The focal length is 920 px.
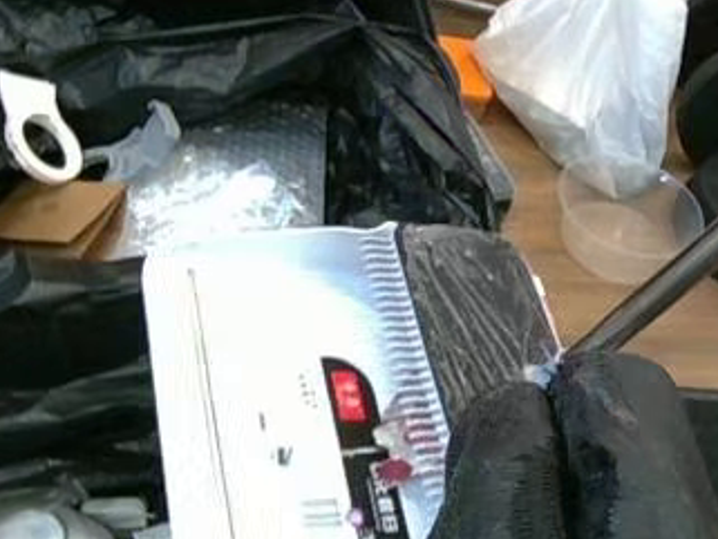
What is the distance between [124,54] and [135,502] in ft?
1.157

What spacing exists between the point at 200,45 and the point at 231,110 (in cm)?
6.2

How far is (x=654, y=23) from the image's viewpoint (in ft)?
3.228

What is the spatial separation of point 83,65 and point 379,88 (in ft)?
0.795

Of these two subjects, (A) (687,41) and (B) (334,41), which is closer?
(B) (334,41)

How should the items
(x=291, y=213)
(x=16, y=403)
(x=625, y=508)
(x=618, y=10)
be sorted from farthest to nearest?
1. (x=618, y=10)
2. (x=291, y=213)
3. (x=16, y=403)
4. (x=625, y=508)

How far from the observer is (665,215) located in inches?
40.09

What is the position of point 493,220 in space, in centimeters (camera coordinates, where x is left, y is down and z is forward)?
(-10.8, -3.9, 70.8)

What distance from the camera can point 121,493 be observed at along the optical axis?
684 millimetres

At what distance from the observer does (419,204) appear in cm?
72.0

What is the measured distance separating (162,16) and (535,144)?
0.489 m

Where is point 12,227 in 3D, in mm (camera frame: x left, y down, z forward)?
(250, -32, 715)

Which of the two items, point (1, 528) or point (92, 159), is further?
point (92, 159)

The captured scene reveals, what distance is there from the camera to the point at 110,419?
0.652 meters

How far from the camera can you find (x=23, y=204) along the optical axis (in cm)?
73.6

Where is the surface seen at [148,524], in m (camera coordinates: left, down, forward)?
(0.151, 0.189, 0.708)

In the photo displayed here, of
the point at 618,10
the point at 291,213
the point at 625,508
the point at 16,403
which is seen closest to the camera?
the point at 625,508

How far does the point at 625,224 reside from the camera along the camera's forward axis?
1023mm

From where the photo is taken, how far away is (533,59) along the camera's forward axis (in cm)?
104.9

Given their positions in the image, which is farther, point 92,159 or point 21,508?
point 92,159

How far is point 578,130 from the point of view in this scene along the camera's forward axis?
1033 millimetres

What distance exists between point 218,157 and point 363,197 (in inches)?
4.96

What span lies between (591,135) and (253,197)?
1.473ft
